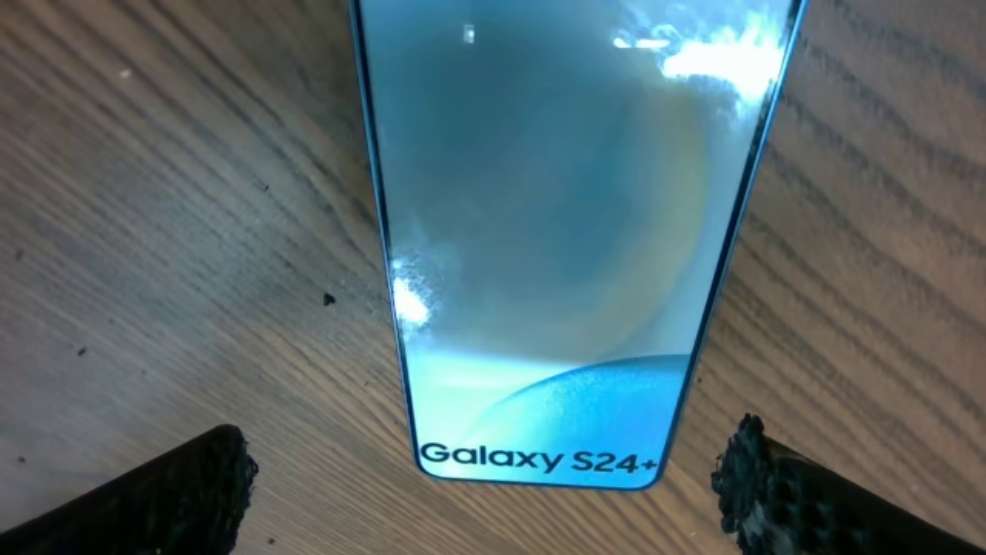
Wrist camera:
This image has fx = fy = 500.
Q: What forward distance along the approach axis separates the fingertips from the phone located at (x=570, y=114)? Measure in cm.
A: 2.4 cm.
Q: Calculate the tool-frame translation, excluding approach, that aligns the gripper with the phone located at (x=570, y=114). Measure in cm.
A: 1.5 cm to the right / 5.9 cm up.
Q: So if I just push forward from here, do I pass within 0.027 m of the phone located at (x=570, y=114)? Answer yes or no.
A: No.
